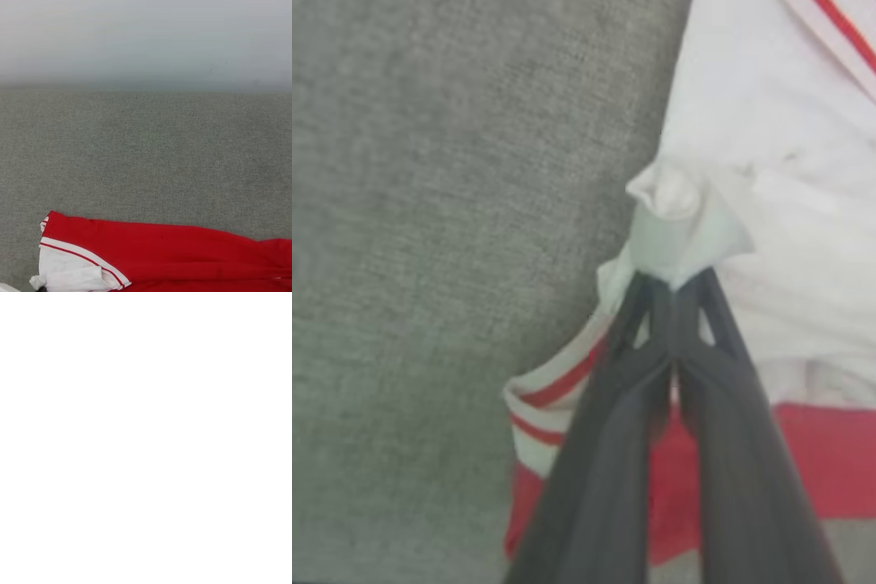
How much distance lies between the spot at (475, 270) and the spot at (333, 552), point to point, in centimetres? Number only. 5.9
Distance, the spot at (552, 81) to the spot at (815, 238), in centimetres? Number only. 6.7
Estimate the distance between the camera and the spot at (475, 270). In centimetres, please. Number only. 11.5
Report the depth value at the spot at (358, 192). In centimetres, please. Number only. 10.9
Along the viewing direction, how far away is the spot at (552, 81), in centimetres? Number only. 11.4
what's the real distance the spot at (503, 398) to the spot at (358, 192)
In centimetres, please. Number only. 4.8
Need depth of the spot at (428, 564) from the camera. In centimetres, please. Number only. 12.5
